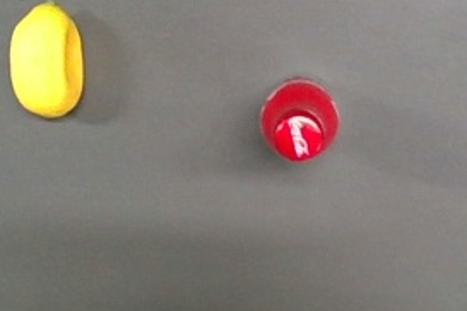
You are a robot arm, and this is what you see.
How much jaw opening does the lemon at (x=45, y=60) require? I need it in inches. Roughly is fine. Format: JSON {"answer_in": 2}
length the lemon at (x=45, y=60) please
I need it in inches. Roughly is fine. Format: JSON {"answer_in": 3}
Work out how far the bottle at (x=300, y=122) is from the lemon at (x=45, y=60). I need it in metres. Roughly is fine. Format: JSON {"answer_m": 0.23}
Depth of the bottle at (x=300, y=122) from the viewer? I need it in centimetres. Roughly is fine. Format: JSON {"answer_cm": 36}
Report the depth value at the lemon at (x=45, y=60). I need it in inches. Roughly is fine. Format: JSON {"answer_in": 19}
